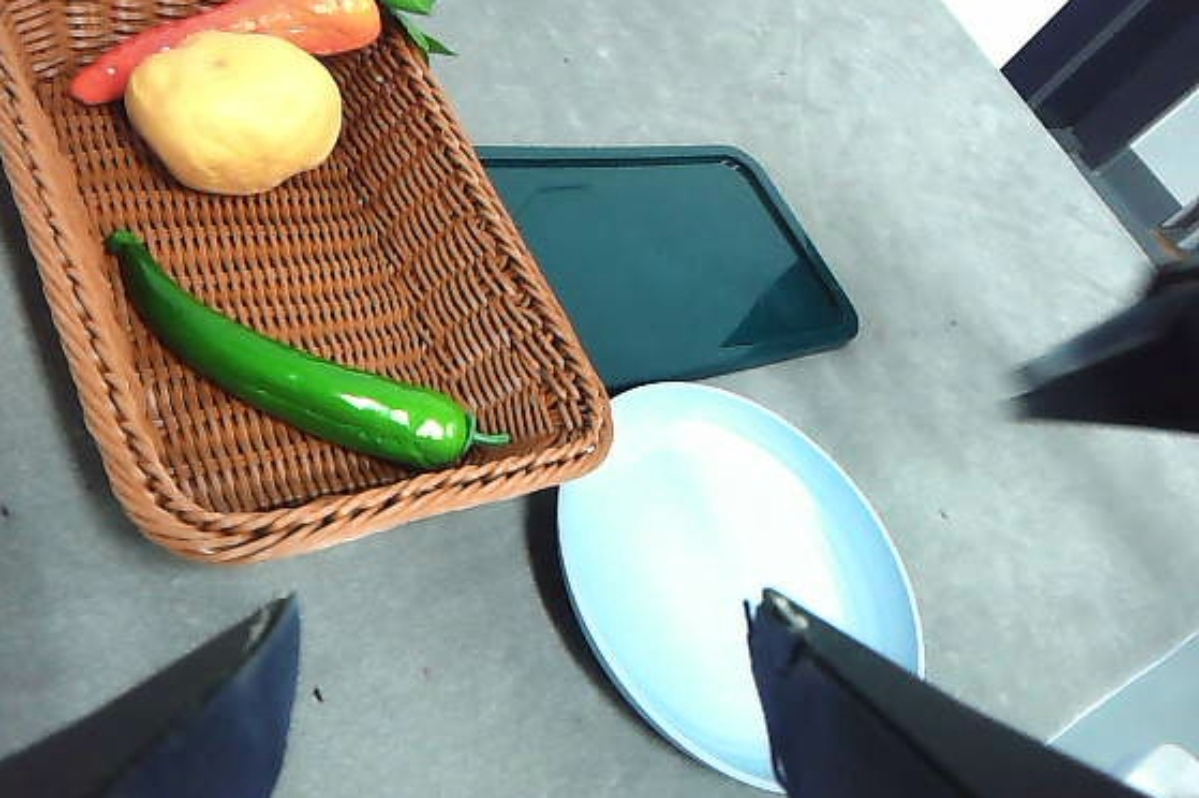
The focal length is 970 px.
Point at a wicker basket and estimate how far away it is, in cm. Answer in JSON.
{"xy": [387, 260], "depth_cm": 45.9}
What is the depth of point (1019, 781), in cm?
8.2
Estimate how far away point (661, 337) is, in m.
0.530
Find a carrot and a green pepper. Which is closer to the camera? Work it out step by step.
Carrot: pixel (320, 7), depth ≈ 44.2 cm
Green pepper: pixel (410, 425), depth ≈ 36.9 cm
Compare the depths: 36.9 < 44.2
Closer: green pepper
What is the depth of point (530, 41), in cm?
63.8
